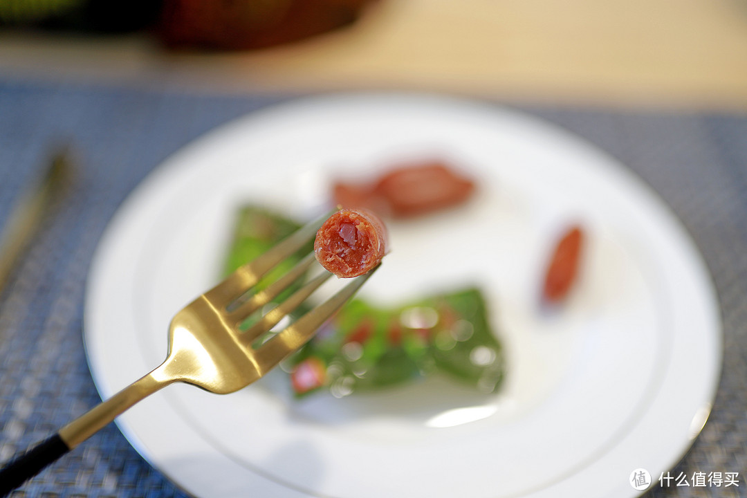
the fork tine seen at (264, 263) depth value = 18.0 cm
closer to camera (the spot at (206, 238) vs the grilled sausage piece seen at (351, 243)) = The grilled sausage piece seen at (351, 243)
the spot at (303, 196) range from camera = 25.9 cm
viewer distance to the spot at (124, 329) = 20.7 cm
the spot at (286, 423) camera distance = 19.8 cm
est. distance the grilled sausage piece seen at (351, 243) to the fork tine seen at (264, 263) = 2.9 cm
the spot at (286, 423) to the spot at (206, 238) dist = 7.1 cm
